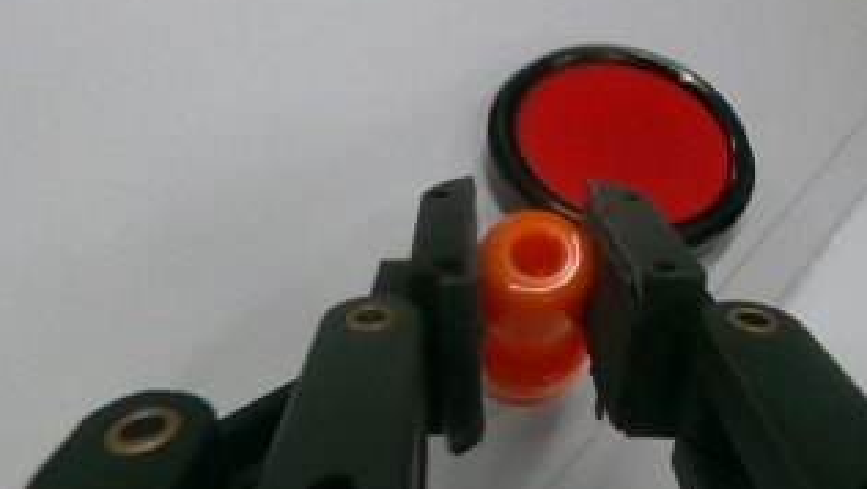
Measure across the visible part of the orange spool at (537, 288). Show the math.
Real size ≈ 3.4 cm
Edges: (537, 212), (537, 402)
Size in pixels = 402 - 212 = 190 px
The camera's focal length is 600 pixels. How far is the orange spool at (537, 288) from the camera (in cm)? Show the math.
Distance = focal length * real size / size in pixels = 600 * 3.4 / 190 = 10.7 cm
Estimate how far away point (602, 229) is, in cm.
9.6
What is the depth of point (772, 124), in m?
0.177
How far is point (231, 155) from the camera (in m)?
0.151
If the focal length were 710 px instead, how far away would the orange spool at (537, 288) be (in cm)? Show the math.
Distance = focal length * real size / size in pixels = 710 * 3.4 / 190 = 12.7 cm
